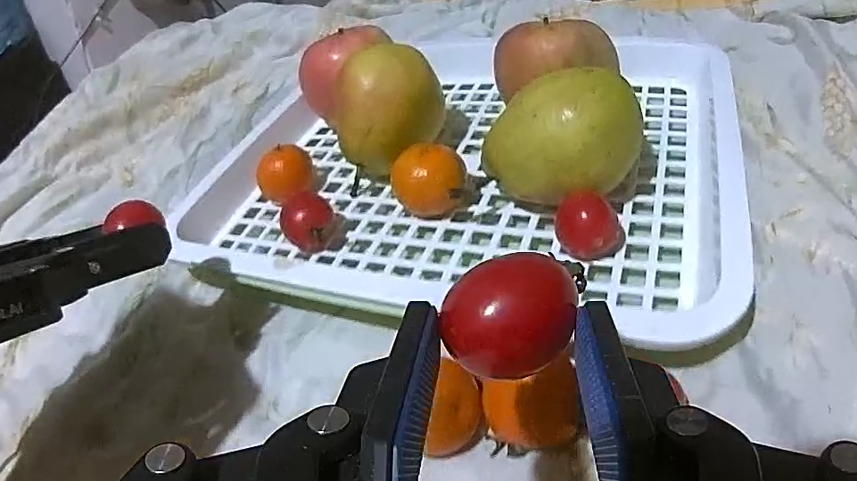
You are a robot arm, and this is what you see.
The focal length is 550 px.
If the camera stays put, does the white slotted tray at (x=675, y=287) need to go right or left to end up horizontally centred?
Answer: left
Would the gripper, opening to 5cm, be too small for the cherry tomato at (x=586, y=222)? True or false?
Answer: false
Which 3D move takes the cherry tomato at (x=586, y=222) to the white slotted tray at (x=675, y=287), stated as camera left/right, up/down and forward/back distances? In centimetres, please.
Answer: right by 4.1cm, down by 3.0cm, back by 0.6cm
